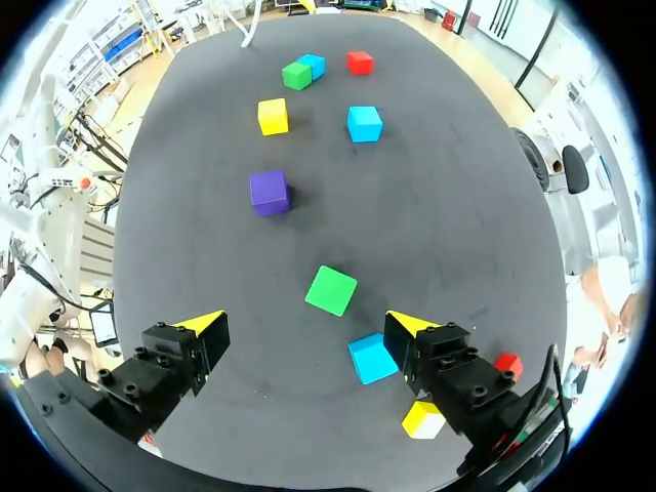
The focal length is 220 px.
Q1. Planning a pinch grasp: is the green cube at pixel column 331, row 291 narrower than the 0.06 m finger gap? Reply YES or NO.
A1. YES

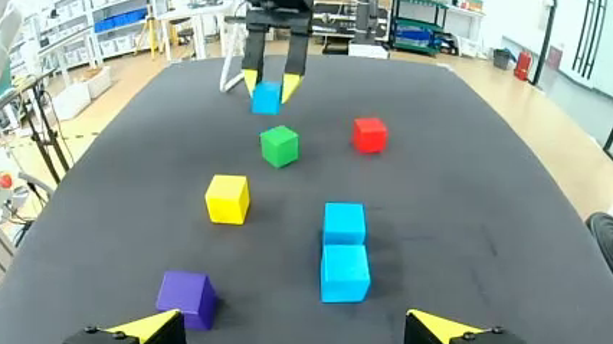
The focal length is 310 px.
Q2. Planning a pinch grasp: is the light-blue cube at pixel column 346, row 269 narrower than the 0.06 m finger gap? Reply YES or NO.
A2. YES

